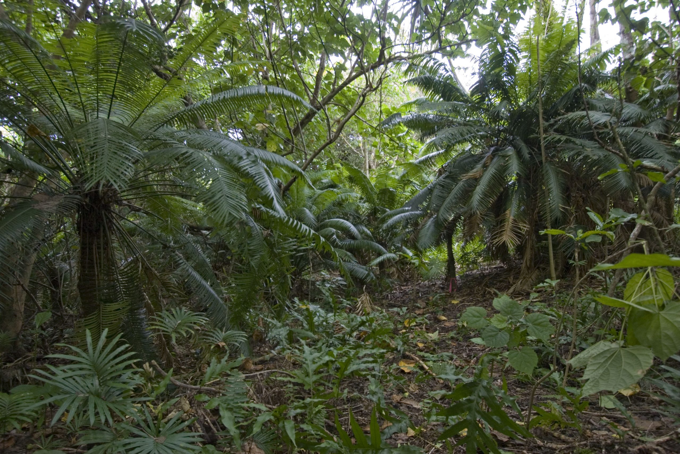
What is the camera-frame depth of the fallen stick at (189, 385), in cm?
197.3
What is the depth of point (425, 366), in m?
2.906
